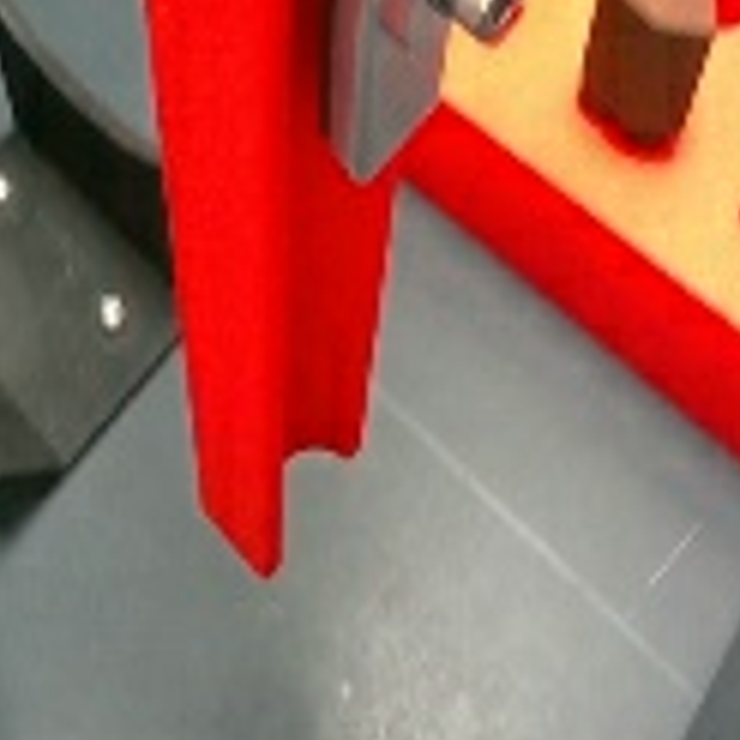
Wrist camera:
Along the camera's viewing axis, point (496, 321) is 0.394 metres out.
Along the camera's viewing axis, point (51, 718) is 0.319 metres out.
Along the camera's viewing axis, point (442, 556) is 0.351 metres out.
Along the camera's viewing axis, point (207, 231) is 0.151 metres out.
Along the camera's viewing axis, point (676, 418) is 0.379 metres out.
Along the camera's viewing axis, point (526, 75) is 0.382 metres out.
